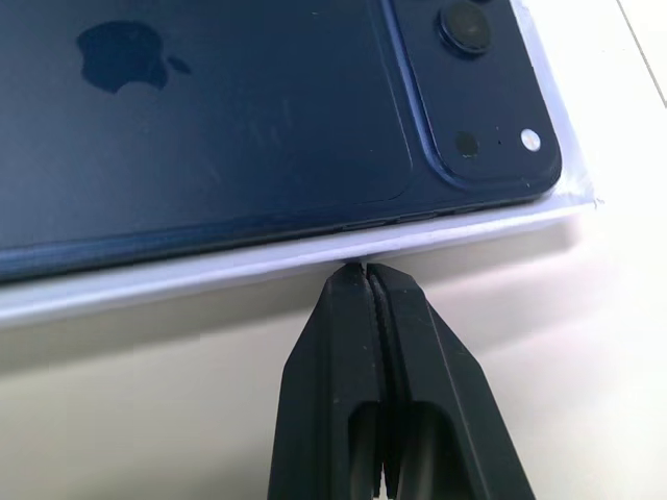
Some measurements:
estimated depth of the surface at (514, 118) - 10.8 centimetres
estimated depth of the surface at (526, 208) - 11.2 centimetres
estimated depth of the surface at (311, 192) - 8.4 centimetres
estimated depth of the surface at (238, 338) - 9.2 centimetres
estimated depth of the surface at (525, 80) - 11.2 centimetres
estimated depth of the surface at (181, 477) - 8.1 centimetres
